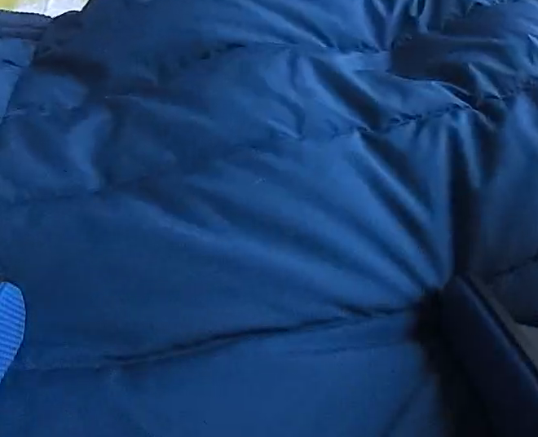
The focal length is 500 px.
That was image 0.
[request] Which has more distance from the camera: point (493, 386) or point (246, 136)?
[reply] point (246, 136)
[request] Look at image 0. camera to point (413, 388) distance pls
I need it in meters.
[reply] approximately 0.100 metres
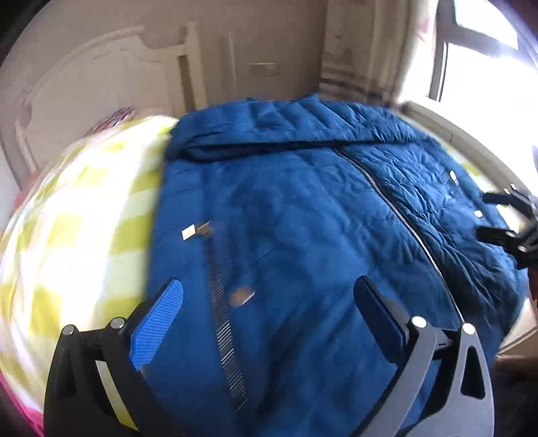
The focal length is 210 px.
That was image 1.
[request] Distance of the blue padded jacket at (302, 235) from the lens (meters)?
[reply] approximately 0.168 metres
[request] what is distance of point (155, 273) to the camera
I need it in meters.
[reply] approximately 0.154 metres
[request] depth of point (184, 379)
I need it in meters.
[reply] approximately 0.094 metres
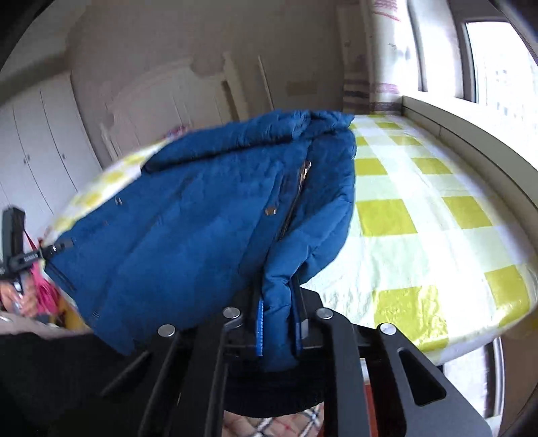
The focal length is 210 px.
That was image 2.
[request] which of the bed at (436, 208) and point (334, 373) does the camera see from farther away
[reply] the bed at (436, 208)
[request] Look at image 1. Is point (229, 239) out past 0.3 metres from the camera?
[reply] no
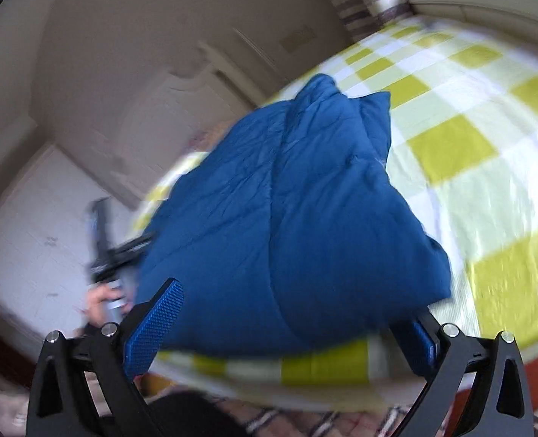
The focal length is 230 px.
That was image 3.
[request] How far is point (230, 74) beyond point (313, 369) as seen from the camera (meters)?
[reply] approximately 0.993 metres
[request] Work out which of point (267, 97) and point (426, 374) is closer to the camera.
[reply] point (426, 374)
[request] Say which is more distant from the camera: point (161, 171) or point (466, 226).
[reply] point (161, 171)
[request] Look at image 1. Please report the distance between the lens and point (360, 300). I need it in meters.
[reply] approximately 0.098 metres
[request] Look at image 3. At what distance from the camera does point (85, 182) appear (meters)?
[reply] approximately 1.968 metres
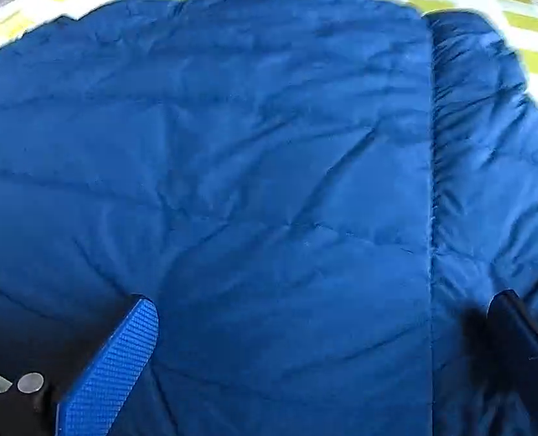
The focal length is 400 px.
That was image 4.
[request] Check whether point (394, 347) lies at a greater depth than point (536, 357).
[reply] yes
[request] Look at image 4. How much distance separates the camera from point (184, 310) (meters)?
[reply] approximately 0.133 metres
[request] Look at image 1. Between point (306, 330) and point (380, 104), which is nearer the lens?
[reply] point (306, 330)
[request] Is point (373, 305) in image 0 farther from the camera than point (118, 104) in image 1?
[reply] no
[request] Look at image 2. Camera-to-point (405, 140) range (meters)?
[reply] approximately 0.333 metres
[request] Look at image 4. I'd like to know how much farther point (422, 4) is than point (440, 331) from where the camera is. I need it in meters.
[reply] approximately 0.292 metres
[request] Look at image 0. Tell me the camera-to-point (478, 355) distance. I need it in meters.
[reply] approximately 0.095 metres
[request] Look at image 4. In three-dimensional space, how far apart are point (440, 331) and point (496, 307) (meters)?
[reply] approximately 0.022 metres
